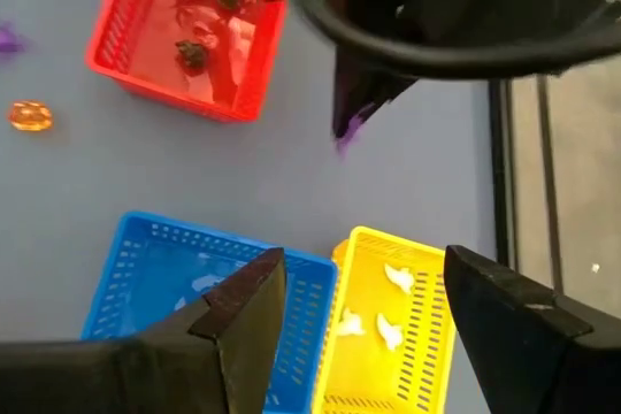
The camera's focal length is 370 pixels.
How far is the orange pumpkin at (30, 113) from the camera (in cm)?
27.1
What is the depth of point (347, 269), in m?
0.285
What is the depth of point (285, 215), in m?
0.330
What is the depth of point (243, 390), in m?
0.070
